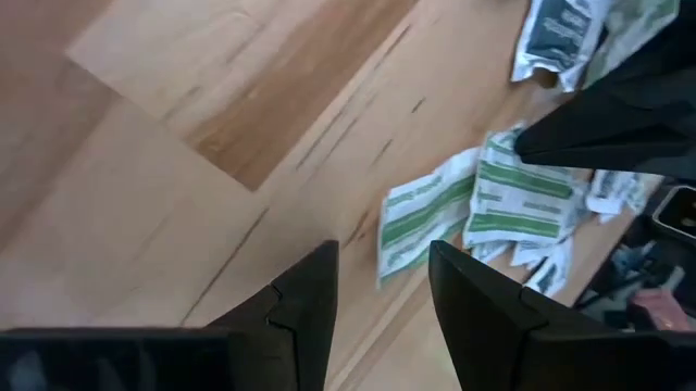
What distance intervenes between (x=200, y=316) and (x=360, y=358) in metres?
0.073

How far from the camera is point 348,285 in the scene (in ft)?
0.362

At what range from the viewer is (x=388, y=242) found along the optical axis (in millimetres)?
113

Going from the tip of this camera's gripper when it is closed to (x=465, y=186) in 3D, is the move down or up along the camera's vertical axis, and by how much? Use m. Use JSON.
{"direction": "up", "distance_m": 0.023}

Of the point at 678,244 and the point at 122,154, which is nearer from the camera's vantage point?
the point at 122,154

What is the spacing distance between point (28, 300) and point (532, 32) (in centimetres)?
14.4

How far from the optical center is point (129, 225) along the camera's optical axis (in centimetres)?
6.7

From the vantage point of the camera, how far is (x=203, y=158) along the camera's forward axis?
7.0cm

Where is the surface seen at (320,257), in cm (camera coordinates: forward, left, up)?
(8.8, 0.8, -1.5)

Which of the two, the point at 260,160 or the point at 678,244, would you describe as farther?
the point at 678,244

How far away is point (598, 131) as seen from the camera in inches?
4.65

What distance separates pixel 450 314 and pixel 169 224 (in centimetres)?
6.7

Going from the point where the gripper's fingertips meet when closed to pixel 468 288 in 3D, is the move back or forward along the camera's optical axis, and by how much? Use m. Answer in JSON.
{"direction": "back", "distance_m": 0.033}

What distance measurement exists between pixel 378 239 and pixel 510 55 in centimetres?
7.1

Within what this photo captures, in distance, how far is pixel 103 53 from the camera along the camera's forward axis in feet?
0.177

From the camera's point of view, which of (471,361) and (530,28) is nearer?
(471,361)

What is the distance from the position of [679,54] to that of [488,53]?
59mm

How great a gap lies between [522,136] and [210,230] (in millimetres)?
113

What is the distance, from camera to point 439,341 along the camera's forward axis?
0.170m

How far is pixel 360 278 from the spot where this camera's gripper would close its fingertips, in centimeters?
1.0

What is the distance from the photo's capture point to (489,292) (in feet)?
0.231

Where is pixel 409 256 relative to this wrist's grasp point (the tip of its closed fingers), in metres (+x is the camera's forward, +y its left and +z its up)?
(0.014, -0.010, -0.001)

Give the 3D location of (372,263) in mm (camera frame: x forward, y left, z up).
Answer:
(113, -7, -21)

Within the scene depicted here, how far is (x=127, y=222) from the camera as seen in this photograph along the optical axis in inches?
2.64

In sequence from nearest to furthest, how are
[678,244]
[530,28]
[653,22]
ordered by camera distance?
1. [530,28]
2. [653,22]
3. [678,244]

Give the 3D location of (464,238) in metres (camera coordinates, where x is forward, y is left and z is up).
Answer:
(0.140, -0.045, -0.016)

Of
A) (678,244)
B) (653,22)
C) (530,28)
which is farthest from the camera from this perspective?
(678,244)
